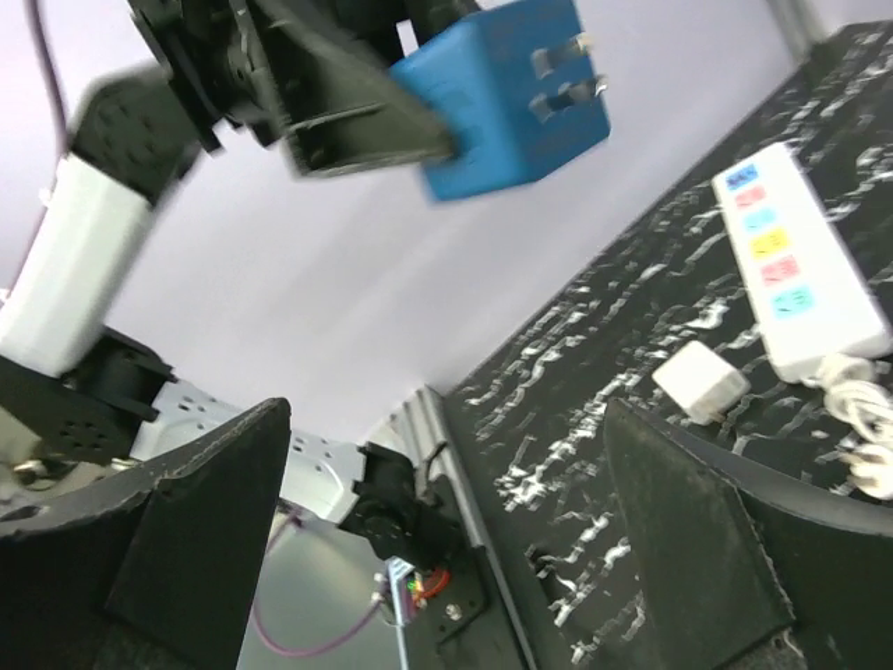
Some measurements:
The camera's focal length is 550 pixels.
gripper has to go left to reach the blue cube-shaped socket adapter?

No.

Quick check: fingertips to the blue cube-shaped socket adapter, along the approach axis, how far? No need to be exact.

Approx. 113 millimetres.

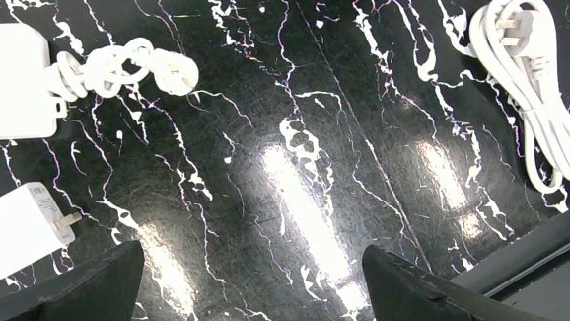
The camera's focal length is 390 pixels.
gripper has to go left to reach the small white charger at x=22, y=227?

Yes.

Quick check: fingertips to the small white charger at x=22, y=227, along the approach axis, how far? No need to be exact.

Approx. 86 millimetres.

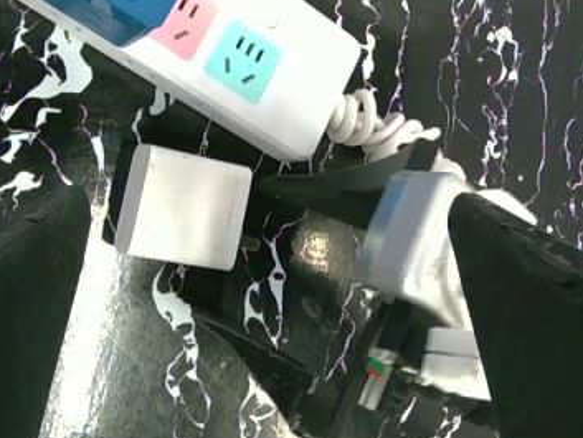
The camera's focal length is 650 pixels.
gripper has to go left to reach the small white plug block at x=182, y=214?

Yes.

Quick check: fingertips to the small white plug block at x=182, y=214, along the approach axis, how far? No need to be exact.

Approx. 89 millimetres.

